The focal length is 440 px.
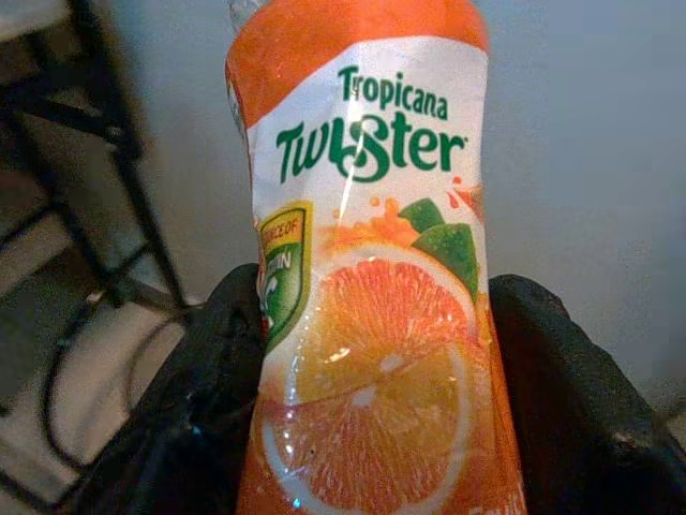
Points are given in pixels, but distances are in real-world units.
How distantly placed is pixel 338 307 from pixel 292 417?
0.017 meters

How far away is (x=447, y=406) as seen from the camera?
6.3 centimetres

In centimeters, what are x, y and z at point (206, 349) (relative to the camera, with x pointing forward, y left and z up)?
(6.5, 2.1, -1.4)

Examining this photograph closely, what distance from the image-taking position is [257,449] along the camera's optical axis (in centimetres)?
6.3

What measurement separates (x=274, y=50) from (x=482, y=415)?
0.234 ft

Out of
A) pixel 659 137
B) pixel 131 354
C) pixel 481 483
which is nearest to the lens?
pixel 481 483

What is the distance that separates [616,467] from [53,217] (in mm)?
926

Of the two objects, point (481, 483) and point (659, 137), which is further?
point (659, 137)

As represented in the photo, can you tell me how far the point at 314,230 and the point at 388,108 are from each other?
24 millimetres

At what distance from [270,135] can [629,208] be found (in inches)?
16.47

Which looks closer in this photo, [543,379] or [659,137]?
[543,379]

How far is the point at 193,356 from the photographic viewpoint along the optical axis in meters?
0.064

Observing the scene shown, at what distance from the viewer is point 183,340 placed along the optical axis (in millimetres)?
68

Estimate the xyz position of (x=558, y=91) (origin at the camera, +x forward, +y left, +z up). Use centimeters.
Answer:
(35.8, -17.8, 13.3)

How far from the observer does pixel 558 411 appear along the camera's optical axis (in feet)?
0.205

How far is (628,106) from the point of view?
344mm

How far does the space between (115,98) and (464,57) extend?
54.5cm

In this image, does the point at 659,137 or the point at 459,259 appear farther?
the point at 659,137

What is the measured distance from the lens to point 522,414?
0.071 m

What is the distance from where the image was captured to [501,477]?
0.212 ft

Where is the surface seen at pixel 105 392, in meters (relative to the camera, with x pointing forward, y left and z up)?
(0.759, 0.419, -0.246)

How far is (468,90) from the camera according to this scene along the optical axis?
8.0 centimetres

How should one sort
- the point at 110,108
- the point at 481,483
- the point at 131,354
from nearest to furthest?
the point at 481,483 < the point at 110,108 < the point at 131,354
